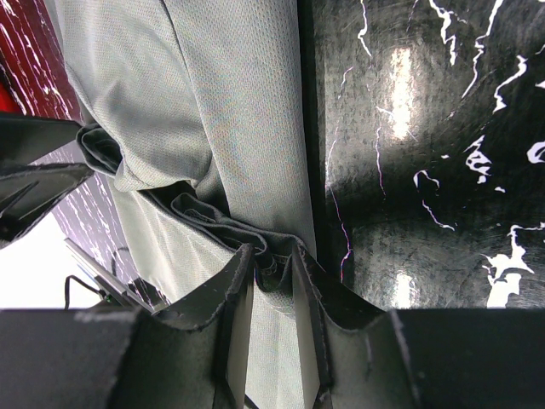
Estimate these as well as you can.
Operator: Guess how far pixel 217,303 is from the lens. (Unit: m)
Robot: 0.082 meters
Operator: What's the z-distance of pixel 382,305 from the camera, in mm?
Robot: 150 millimeters
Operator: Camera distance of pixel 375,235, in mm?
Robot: 135 millimeters
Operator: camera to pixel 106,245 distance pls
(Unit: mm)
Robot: 500 millimeters
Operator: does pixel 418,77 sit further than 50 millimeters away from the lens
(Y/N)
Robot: Y
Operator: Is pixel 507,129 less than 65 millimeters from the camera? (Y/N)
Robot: N
